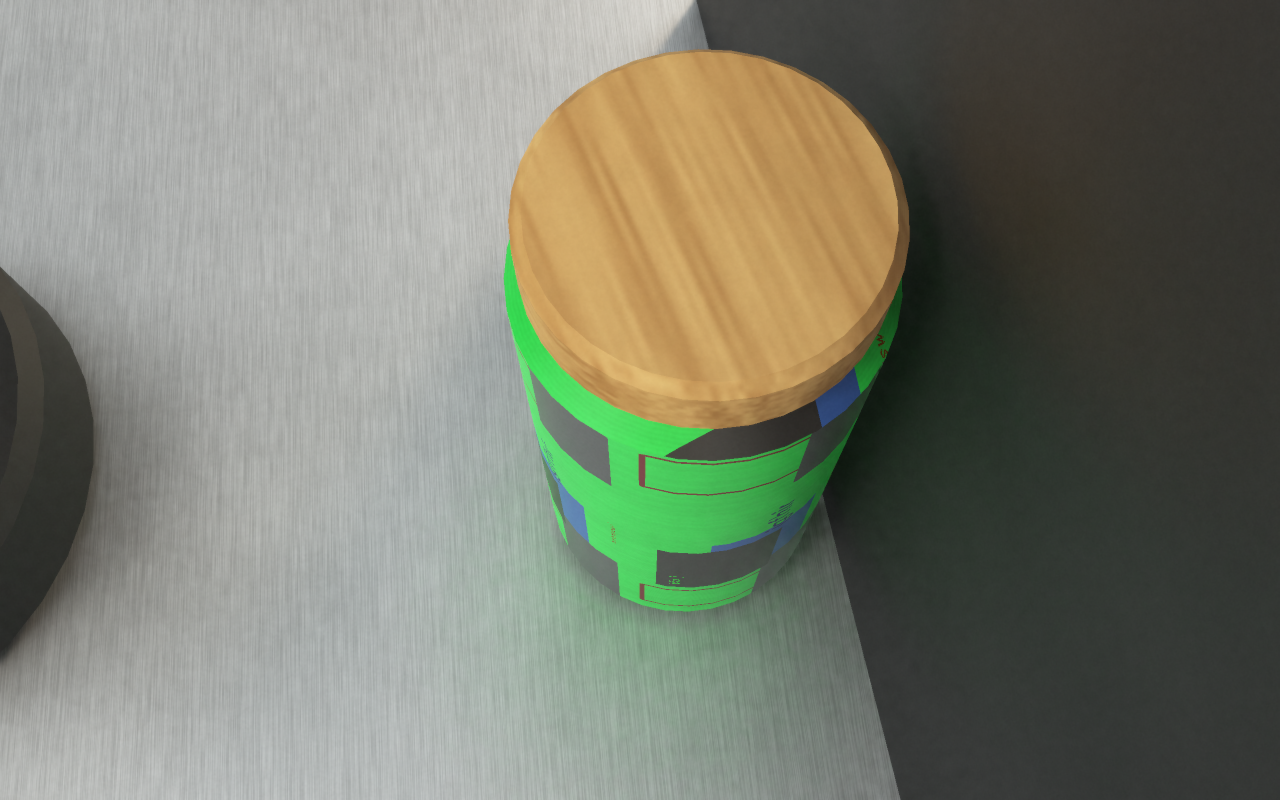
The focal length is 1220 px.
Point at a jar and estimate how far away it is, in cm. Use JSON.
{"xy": [700, 313], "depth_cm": 16.9}
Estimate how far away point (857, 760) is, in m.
0.28
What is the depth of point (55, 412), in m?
0.28
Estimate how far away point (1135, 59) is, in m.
0.12
